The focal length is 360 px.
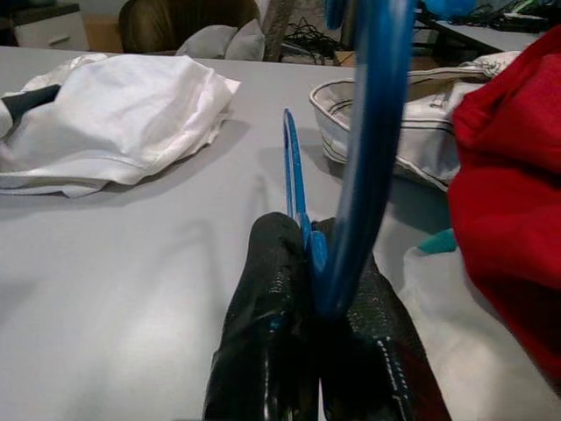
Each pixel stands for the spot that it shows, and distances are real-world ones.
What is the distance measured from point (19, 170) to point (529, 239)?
0.339 meters

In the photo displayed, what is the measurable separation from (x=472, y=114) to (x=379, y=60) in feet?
0.797

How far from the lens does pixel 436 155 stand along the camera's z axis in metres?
0.287

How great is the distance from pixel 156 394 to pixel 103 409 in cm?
2.0

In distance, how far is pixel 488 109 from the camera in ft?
0.838

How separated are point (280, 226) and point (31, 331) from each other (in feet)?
0.515

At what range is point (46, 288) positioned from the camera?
0.189m

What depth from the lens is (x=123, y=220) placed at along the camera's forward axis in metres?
0.241

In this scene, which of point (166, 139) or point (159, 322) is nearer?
point (159, 322)

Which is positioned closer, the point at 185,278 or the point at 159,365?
the point at 159,365

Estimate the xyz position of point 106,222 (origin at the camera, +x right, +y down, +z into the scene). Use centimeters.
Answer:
(-11.7, 1.1, 23.8)

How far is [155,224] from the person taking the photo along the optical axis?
0.240 meters

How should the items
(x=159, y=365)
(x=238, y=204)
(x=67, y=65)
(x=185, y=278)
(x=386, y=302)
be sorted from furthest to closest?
(x=67, y=65), (x=238, y=204), (x=185, y=278), (x=159, y=365), (x=386, y=302)

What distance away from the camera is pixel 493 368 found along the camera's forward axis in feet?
0.398

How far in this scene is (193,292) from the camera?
0.195 meters

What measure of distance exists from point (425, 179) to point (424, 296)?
0.433 ft

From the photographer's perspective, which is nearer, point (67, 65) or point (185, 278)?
point (185, 278)

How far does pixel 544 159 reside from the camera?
16.2cm

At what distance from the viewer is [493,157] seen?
0.665ft

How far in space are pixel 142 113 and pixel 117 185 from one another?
2.74 inches

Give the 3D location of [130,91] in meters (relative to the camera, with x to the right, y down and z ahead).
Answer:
(-0.130, -0.099, 0.305)

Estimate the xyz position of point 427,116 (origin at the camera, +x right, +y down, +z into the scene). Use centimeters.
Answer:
(12.3, -7.4, 29.1)

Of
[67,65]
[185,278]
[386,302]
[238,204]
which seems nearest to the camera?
[386,302]
